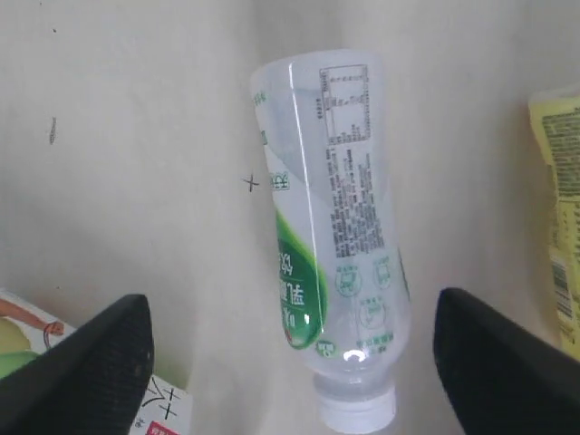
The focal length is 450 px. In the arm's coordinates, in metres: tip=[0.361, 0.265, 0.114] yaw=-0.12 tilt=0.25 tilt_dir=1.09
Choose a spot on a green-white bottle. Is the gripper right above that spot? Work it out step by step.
Green-white bottle: pixel (332, 227)
Spot straight below the gripper: (265, 228)
Offset right in the image ~ 0.024 m
Offset up in the image ~ 0.014 m
Image right, in the arm's axes = (cos(yaw), sin(yaw)) = (cos(-0.12), sin(-0.12)) = (0.993, -0.120)
Image up, in the arm's axes = (-sin(yaw), cos(yaw)) = (0.120, 0.993)
Move = offset right * image right + offset up * image up = 0.024 * (0.993, -0.120) + 0.014 * (0.120, 0.993) = (0.026, 0.011) m
New position = tip + move = (0.361, 0.265) + (0.026, 0.011) = (0.387, 0.276) m
Length of the move = sqrt(0.026**2 + 0.011**2) = 0.028 m
Lined up (within 0.02 m)? 0.028 >= 0.02, so no
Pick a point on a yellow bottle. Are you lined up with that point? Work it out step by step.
Yellow bottle: pixel (564, 253)
Spot straight below the gripper: (265, 228)
Offset right in the image ~ 0.161 m
Offset up in the image ~ -0.007 m
Image right, in the arm's axes = (cos(yaw), sin(yaw)) = (cos(-0.12), sin(-0.12)) = (0.993, -0.120)
Image up, in the arm's axes = (-sin(yaw), cos(yaw)) = (0.120, 0.993)
Move = offset right * image right + offset up * image up = 0.161 * (0.993, -0.120) + (-0.007) * (0.120, 0.993) = (0.159, -0.026) m
New position = tip + move = (0.361, 0.265) + (0.159, -0.026) = (0.520, 0.239) m
Length of the move = sqrt(0.159**2 + (-0.026)**2) = 0.161 m
Lined up (within 0.02 m)? 0.161 >= 0.02, so no
